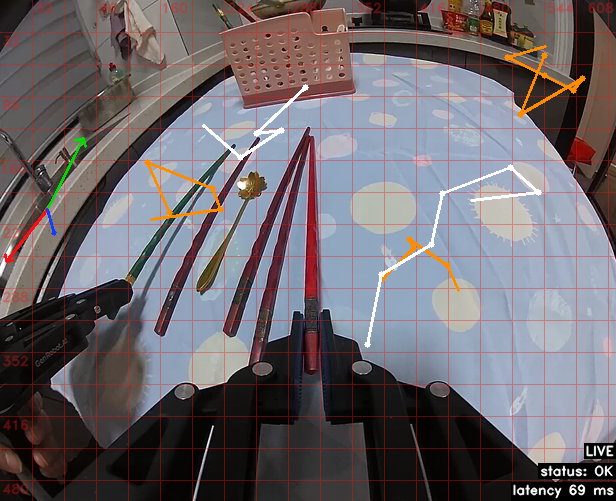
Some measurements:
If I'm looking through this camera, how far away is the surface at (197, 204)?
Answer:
23.0 centimetres.
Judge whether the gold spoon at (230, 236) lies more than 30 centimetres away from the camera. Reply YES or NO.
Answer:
NO.
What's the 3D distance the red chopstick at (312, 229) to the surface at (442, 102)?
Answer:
29.7 centimetres.
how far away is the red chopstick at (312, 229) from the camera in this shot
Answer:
18.1 centimetres.
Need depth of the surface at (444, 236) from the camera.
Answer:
16.0 centimetres.
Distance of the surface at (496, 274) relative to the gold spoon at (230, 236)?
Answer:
20.1 centimetres.
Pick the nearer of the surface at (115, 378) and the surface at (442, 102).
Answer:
The surface at (115, 378).
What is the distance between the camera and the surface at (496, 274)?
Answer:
13.4 centimetres.
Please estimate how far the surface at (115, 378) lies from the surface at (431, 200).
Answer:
29.3 centimetres.
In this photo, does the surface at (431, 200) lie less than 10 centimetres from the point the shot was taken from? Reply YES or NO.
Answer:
NO.
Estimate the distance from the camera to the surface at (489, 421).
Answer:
8.5 centimetres.
